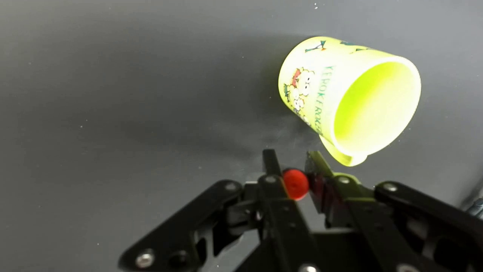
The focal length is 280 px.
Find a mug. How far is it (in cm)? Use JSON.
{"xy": [363, 100], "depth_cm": 28.7}
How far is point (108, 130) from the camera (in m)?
0.262
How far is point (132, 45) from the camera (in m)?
0.235
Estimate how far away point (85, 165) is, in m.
0.271
